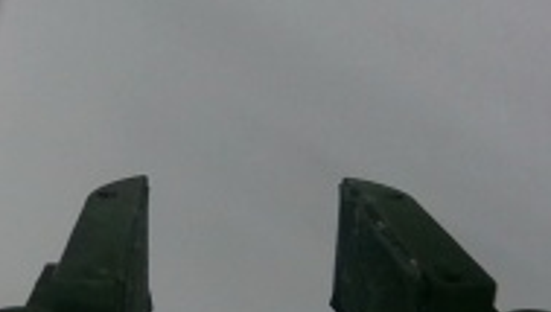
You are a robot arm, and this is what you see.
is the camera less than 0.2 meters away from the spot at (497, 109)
no
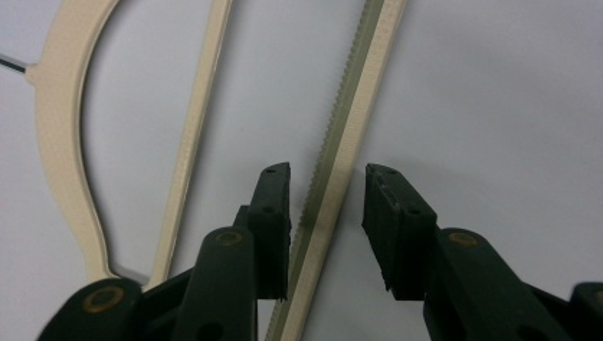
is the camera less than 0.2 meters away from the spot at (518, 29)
yes
